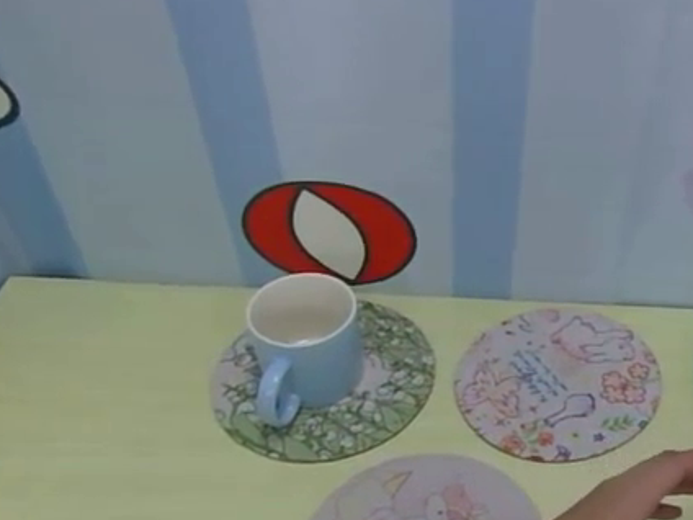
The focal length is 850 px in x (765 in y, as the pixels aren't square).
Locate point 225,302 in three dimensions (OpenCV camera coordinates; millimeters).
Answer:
(-102, 41, 821)

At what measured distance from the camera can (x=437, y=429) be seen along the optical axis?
689 mm

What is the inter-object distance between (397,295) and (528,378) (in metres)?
0.154

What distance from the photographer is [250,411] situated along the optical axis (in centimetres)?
71.5

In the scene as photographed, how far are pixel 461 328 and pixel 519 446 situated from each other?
0.141 m

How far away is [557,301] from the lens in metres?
0.771

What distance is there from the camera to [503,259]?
2.442 feet

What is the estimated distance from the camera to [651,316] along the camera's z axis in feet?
2.478

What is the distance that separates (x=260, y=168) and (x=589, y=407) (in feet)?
1.116

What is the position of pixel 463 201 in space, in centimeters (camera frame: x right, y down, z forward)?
(9.2, -5.3, 69.8)

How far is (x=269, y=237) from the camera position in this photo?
2.520 feet

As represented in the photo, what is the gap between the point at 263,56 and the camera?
621 mm

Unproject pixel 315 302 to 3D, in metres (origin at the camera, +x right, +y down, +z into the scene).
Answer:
(-0.021, 0.036, 0.681)

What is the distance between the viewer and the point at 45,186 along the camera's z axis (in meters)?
0.778

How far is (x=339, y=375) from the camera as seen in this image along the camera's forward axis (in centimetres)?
71.3
